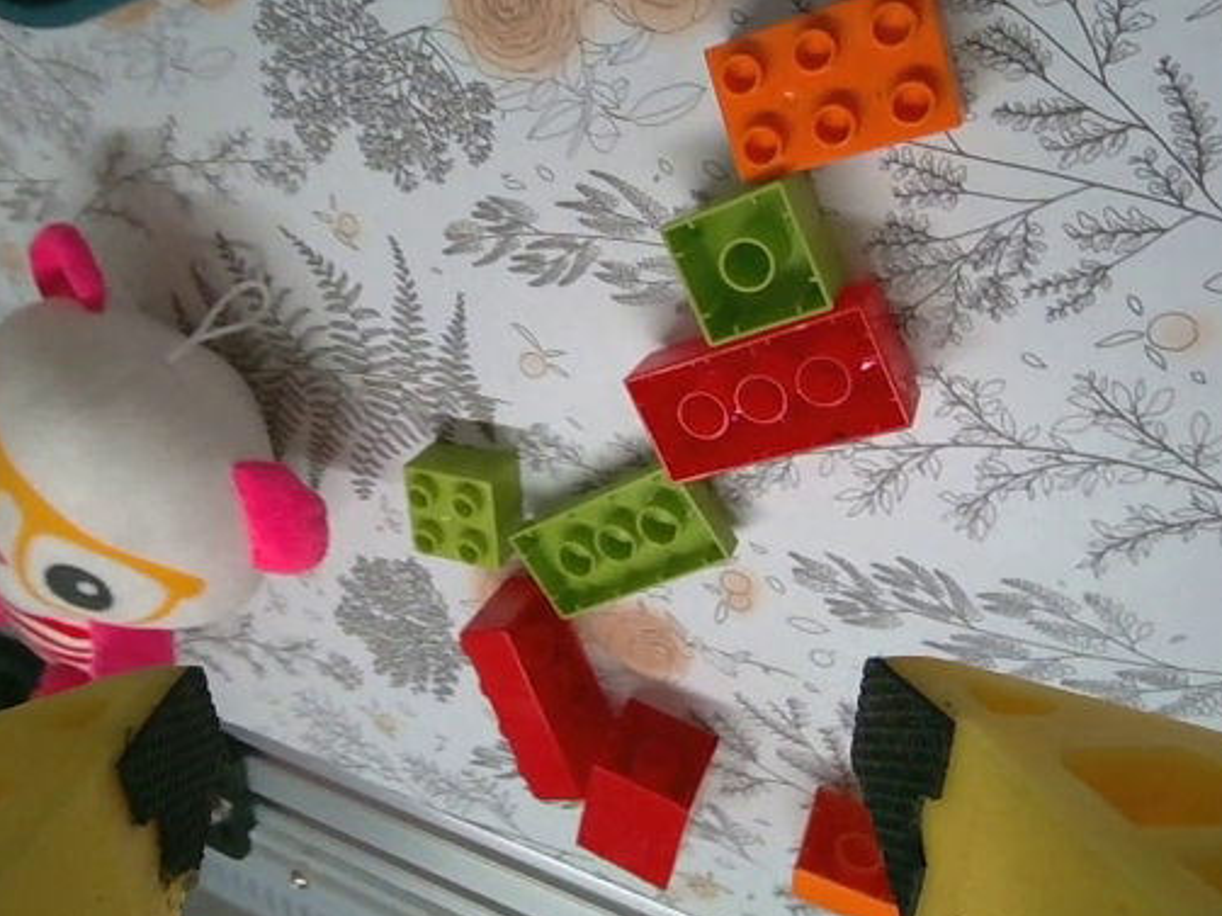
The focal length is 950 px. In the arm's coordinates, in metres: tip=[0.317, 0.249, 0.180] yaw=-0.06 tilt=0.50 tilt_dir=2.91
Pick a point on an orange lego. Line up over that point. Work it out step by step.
Orange lego: pixel (846, 78)
Where the gripper would land: (833, 301)
Error right in the picture ≈ -0.003 m
Error up in the picture ≈ 0.049 m
Picture right, in the arm's axes = (cos(yaw), sin(yaw)) = (cos(-0.06), sin(-0.06)) = (0.998, -0.060)
Picture up, in the arm's axes = (-sin(yaw), cos(yaw)) = (0.060, 0.998)
Move = error right × picture right + error up × picture up = -0.003 × (0.998, -0.060) + 0.049 × (0.060, 0.998) = (0.000, 0.049) m
Target = tip + move = (0.317, 0.249) + (0.000, 0.049) = (0.317, 0.298) m
Length of the move = √(0.000² + 0.049²) = 0.049 m
Lined up before the move (within 0.02 m)? 0.049 ≥ 0.02, so no
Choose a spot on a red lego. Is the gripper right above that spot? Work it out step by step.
Red lego: pixel (824, 380)
Where the gripper would land: (833, 301)
Error right in the picture ≈ -0.001 m
Error up in the picture ≈ -0.019 m
Picture right, in the arm's axes = (cos(yaw), sin(yaw)) = (cos(-0.06), sin(-0.06)) = (0.998, -0.060)
Picture up, in the arm's axes = (-sin(yaw), cos(yaw)) = (0.060, 0.998)
Move = error right × picture right + error up × picture up = -0.001 × (0.998, -0.060) + (-0.019) × (0.060, 0.998) = (-0.002, -0.019) m
Target = tip + move = (0.317, 0.249) + (-0.002, -0.019) = (0.315, 0.230) m
Length of the move = √((-0.002)² + (-0.019)²) = 0.019 m
Lined up (within 0.02 m)? 0.019 < 0.02, so yes
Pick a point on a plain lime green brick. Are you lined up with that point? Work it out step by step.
Plain lime green brick: pixel (462, 489)
Where the gripper would land: (833, 301)
Error right in the picture ≈ -0.104 m
Error up in the picture ≈ -0.074 m
Picture right, in the arm's axes = (cos(yaw), sin(yaw)) = (cos(-0.06), sin(-0.06)) = (0.998, -0.060)
Picture up, in the arm's axes = (-sin(yaw), cos(yaw)) = (0.060, 0.998)
Move = error right × picture right + error up × picture up = -0.104 × (0.998, -0.060) + (-0.074) × (0.060, 0.998) = (-0.108, -0.068) m
Target = tip + move = (0.317, 0.249) + (-0.108, -0.068) = (0.209, 0.181) m
Length of the move = √((-0.108)² + (-0.068)²) = 0.128 m
Lined up (within 0.02 m)? 0.128 ≥ 0.02, so no
